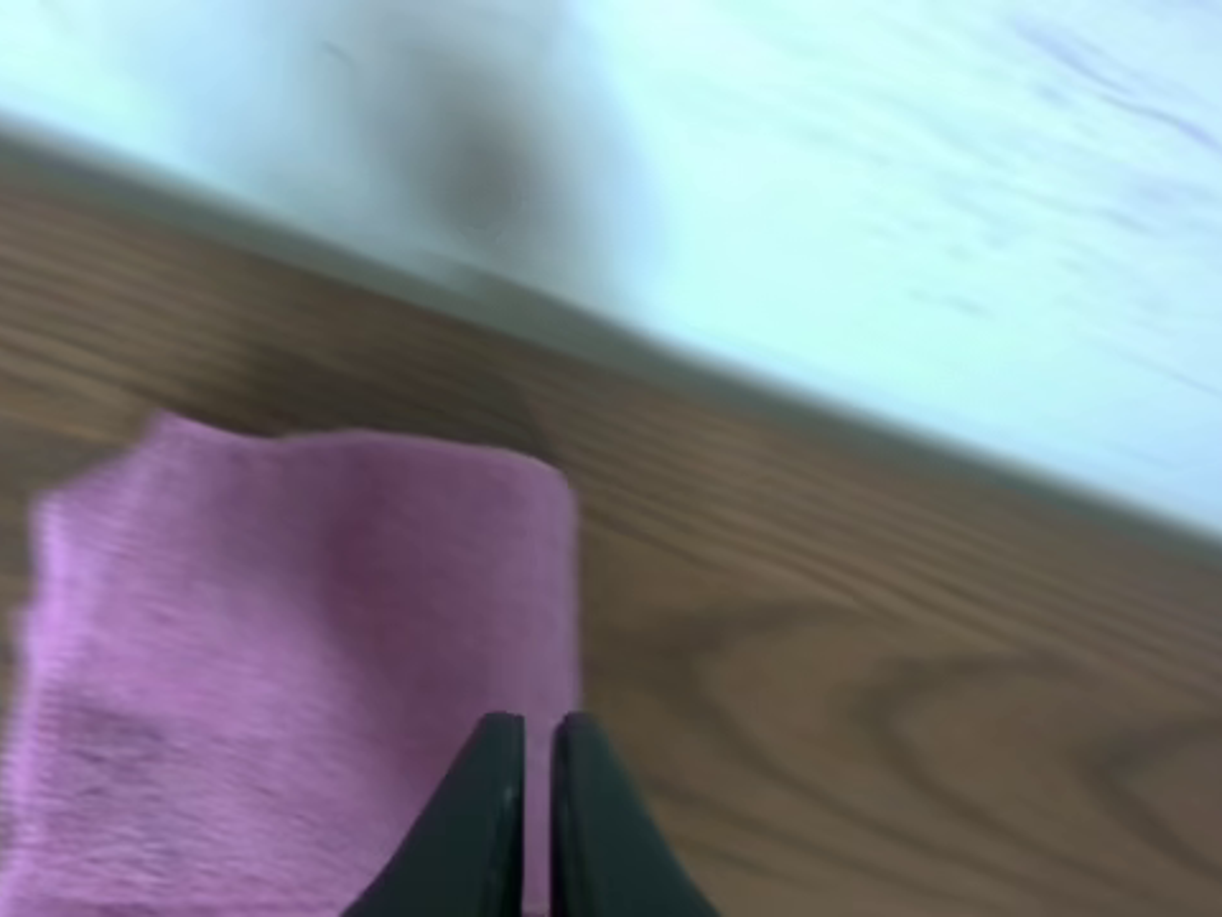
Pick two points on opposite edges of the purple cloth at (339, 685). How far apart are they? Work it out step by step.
Physical size ≈ 14.6 cm
Edge pixels: (21, 662), (575, 703)
Size in pixels = √((575 - 21)² + (703 - 662)²) = 556 px
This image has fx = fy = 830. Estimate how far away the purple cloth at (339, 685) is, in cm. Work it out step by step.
Distance from the camera = focal length · physical size / size in pixels = 830 · 14.6 / 556 = 21.8 cm
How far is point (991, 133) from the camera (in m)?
0.224
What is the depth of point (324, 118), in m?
0.269
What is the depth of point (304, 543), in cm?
21.5
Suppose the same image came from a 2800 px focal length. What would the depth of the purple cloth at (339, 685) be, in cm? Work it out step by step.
Distance from the camera = focal length · physical size / size in pixels = 2800 · 14.6 / 556 = 73.5 cm
